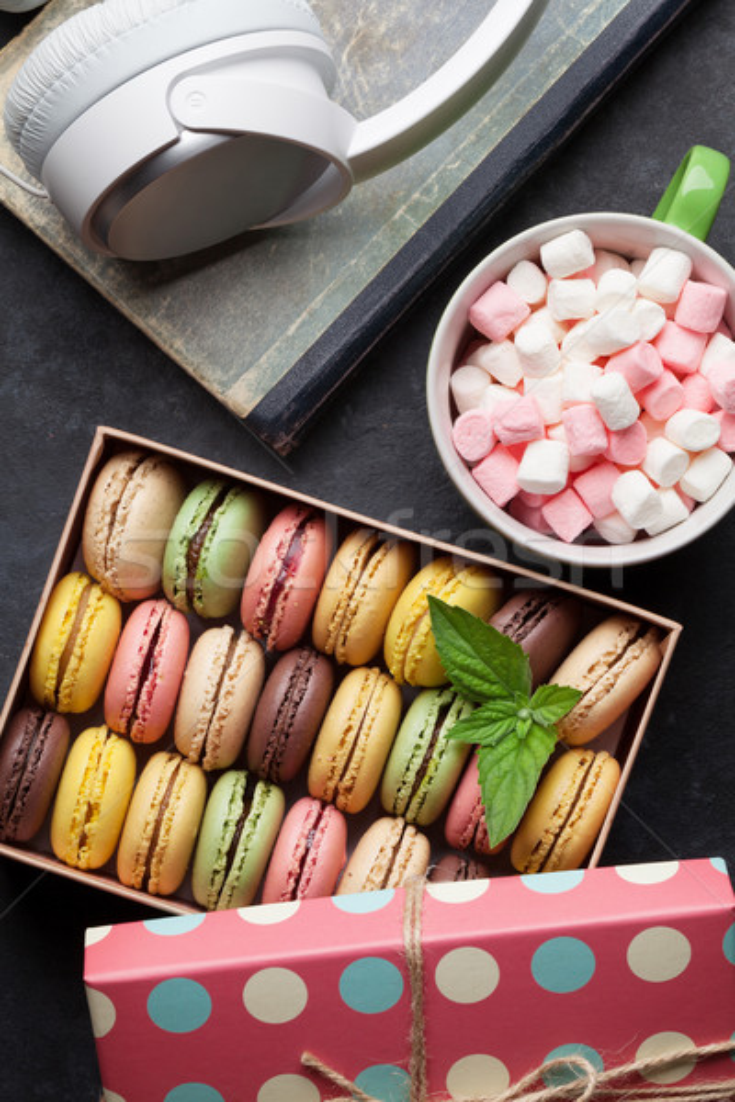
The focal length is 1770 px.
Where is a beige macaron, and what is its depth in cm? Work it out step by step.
Position in the image: (607, 674)
Endpoints: (565, 742), (640, 623)
Apparent span = sqrt((640 - 565)^2 + (742 - 623)^2) = 141 px
Real span: about 4.3 cm
Depth = focal length * real span / apparent span = 1770 * 4.3 / 141 = 54.0 cm
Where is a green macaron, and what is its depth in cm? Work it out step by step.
Position in the image: (236, 840)
Endpoints: (215, 910), (254, 775)
Apparent span = sqrt((254 - 215)^2 + (910 - 775)^2) = 141 px
Real span: about 4.4 cm
Depth = focal length * real span / apparent span = 1770 * 4.4 / 141 = 55.2 cm
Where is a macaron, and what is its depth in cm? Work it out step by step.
Position in the image: (355, 739)
Endpoints: (335, 803), (377, 669)
Apparent span = sqrt((377 - 335)^2 + (803 - 669)^2) = 140 px
Real span: about 4.4 cm
Depth = focal length * real span / apparent span = 1770 * 4.4 / 140 = 55.6 cm
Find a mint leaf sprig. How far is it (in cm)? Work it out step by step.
Position in the image: (498, 711)
Endpoints: (463, 608), (517, 825)
Apparent span = sqrt((517 - 463)^2 + (825 - 608)^2) = 224 px
Real span: about 6.7 cm
Depth = focal length * real span / apparent span = 1770 * 6.7 / 224 = 52.9 cm
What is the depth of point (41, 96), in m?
0.517
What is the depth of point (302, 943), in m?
0.489
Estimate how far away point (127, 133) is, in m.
0.507
